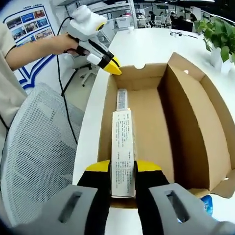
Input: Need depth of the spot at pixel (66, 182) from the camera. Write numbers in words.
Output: twenty-two centimetres
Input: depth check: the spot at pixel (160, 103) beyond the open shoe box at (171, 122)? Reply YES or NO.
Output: YES
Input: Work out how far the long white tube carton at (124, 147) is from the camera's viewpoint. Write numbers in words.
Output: twelve centimetres
